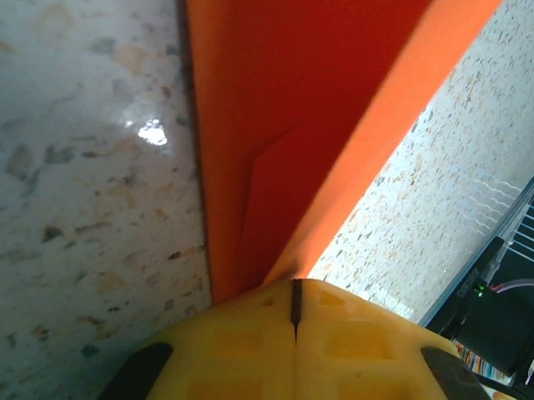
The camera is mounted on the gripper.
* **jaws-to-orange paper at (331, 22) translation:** Right: 4 mm / up: 65 mm / back: 16 mm.
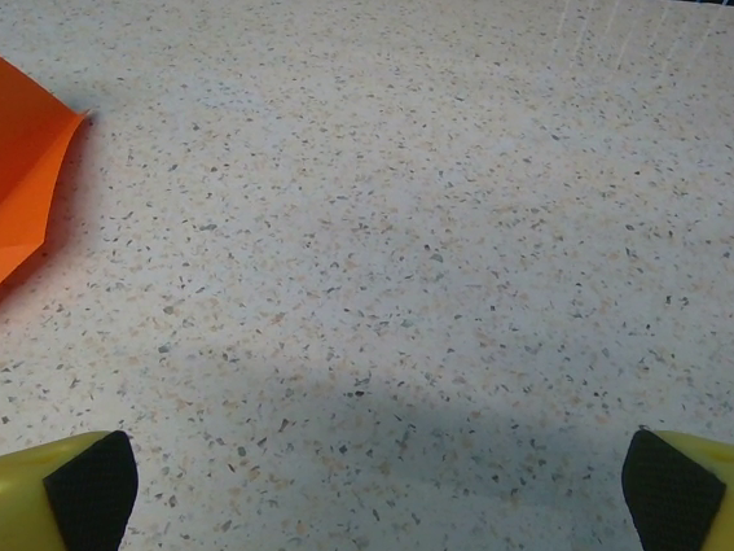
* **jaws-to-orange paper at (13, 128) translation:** Left: 171 mm / up: 27 mm / forward: 172 mm.
